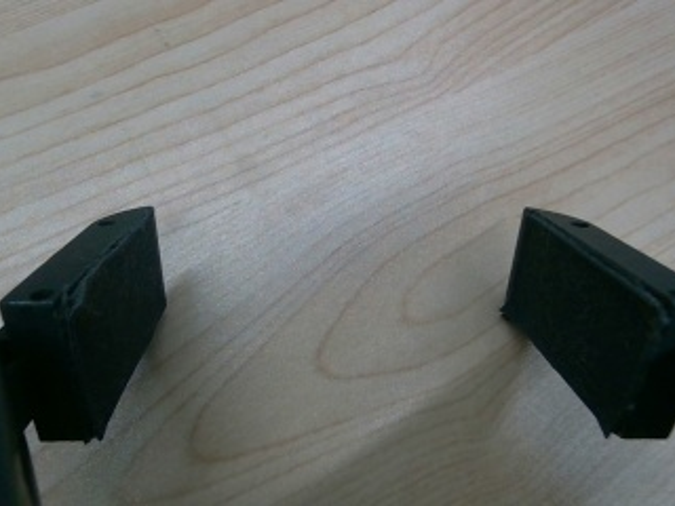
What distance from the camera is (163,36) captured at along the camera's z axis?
13.3cm

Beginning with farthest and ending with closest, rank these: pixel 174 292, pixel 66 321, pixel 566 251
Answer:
pixel 174 292 → pixel 566 251 → pixel 66 321

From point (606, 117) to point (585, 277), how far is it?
75mm

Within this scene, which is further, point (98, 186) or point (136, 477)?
point (98, 186)

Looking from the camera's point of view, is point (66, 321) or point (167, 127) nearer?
point (66, 321)

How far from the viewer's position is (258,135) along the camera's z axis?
0.123 m

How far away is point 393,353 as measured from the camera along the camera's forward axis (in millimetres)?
104

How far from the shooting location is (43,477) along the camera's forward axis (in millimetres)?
88

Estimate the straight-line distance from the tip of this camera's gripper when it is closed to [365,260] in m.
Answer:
0.012

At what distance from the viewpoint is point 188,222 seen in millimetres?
112

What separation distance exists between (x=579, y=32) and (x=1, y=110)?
0.566 feet

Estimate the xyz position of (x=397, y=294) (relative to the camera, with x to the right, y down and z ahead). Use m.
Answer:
(0.014, 0.010, 0.110)

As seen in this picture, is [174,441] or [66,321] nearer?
[66,321]

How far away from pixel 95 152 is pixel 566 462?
0.134 metres

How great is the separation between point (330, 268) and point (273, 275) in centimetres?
1.4

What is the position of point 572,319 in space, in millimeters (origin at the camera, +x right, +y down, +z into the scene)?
(42, 12, 84)

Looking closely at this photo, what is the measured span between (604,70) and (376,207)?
8.4 cm

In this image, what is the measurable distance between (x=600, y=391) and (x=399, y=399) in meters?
0.038

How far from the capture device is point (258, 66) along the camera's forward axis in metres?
0.132

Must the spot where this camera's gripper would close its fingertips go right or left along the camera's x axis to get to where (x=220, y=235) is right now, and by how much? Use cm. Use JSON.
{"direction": "left", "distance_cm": 2.7}

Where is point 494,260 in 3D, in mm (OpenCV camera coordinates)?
(38, 2, 114)

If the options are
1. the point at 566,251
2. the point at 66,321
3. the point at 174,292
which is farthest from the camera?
the point at 174,292

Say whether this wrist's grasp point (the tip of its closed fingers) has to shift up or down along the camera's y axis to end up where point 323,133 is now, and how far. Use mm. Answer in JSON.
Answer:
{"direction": "up", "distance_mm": 28}

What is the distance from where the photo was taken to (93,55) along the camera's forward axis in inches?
5.10

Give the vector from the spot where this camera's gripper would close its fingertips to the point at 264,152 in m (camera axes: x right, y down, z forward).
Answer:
(-0.017, -0.022, 0.013)

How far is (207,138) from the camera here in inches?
4.79

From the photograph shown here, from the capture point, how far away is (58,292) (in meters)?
0.062
